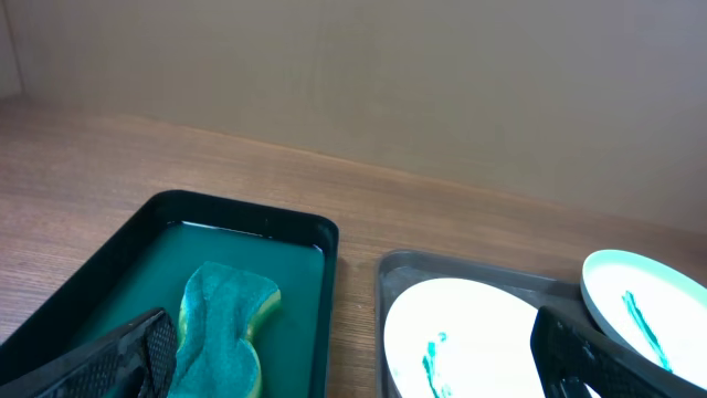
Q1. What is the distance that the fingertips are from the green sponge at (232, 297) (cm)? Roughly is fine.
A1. 20 cm

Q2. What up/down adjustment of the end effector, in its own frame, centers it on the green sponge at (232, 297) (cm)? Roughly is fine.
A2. down 11 cm

